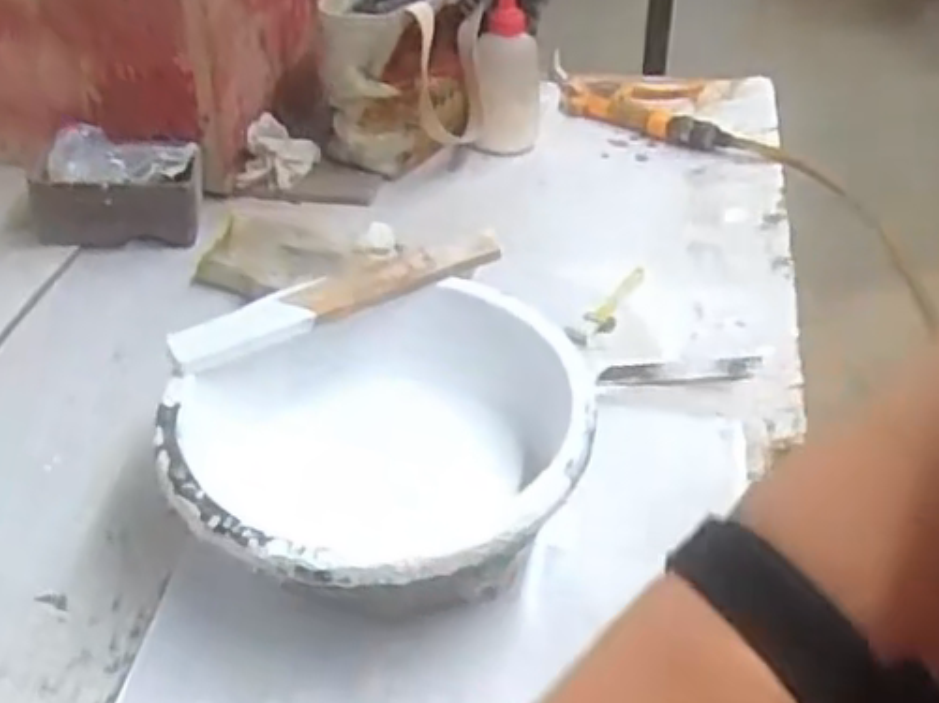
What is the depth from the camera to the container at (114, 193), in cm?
86.5
